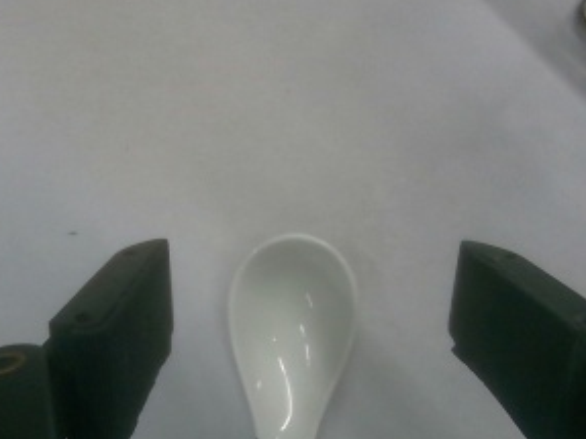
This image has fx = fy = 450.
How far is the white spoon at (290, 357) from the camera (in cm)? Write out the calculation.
Physical size ~ 4.0 cm
Edge pixels: (235, 357), (348, 357)
Size in the image = 348 - 235 = 113 px
Distance = focal length * physical size / size in the image = 450 * 4.0 / 113 = 15.9 cm
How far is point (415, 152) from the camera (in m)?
0.17
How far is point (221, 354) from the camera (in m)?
0.16
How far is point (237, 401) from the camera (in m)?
0.16
